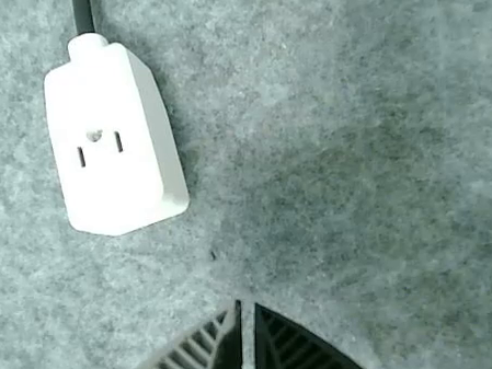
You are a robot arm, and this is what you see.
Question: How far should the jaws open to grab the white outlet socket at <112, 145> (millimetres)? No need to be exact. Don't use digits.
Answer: thirty-two millimetres

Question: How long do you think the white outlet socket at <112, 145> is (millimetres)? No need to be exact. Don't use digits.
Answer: fifty-eight millimetres

